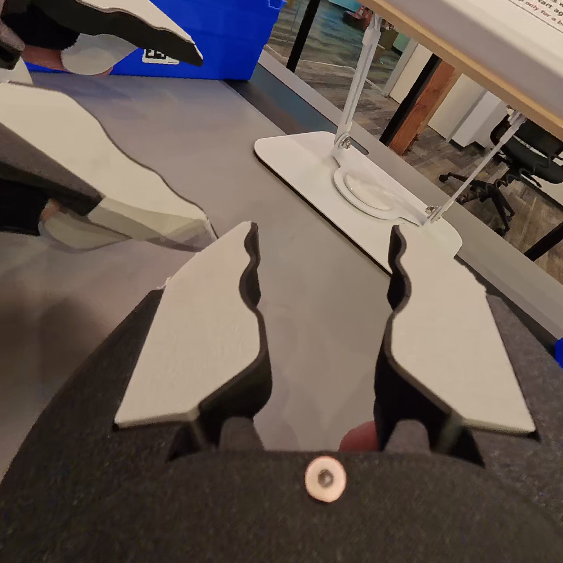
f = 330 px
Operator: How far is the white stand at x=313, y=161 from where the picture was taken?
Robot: 347mm.
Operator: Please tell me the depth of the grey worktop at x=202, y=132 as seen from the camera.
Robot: 313mm.
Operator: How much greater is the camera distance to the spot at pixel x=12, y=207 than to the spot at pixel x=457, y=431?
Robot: 67mm.
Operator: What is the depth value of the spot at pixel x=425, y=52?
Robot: 3207mm.
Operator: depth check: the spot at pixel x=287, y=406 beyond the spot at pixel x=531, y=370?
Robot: Yep.
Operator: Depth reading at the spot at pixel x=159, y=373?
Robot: 74mm.
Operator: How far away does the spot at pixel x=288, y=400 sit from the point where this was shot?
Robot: 180mm.
